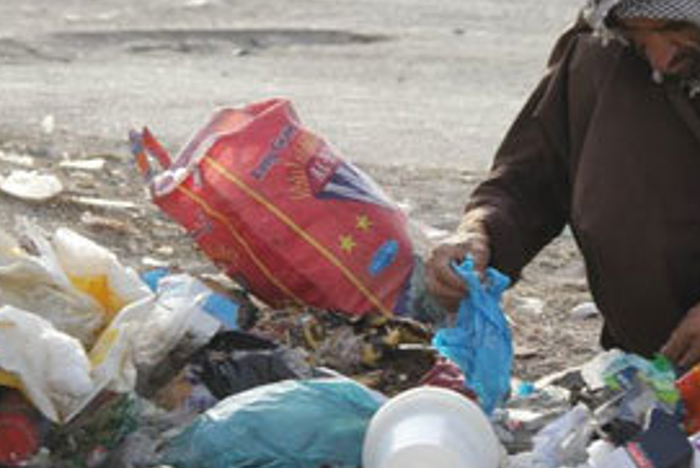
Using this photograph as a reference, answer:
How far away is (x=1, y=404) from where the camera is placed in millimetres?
7829

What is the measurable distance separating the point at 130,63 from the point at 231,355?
8567 millimetres

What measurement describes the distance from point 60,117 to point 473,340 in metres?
6.68

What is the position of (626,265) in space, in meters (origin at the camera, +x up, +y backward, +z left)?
(-0.05, -8.42, -0.49)

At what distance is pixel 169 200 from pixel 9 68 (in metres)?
7.38

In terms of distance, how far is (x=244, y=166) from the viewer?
9393mm

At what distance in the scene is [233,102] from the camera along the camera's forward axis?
15.6 m

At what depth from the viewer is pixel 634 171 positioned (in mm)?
8351

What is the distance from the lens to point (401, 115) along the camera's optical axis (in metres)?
15.2

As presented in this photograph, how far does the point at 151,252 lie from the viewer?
429 inches

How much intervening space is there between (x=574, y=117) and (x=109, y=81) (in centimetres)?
778

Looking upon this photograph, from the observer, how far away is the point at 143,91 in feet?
52.0

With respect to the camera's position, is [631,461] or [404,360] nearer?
[631,461]

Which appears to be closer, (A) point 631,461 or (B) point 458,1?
(A) point 631,461

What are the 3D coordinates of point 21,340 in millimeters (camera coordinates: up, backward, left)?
(-169, -7623, 523)

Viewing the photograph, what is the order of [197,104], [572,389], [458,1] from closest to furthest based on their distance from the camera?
1. [572,389]
2. [197,104]
3. [458,1]

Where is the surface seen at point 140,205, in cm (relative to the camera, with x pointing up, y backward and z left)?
(7, -1157, 51)

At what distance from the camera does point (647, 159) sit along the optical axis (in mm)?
8350

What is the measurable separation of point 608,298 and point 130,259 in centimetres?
237

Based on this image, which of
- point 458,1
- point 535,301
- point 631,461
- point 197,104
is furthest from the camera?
point 458,1

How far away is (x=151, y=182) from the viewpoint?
979 centimetres

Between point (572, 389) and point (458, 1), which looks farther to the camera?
point (458, 1)

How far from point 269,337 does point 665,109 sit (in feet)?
3.40
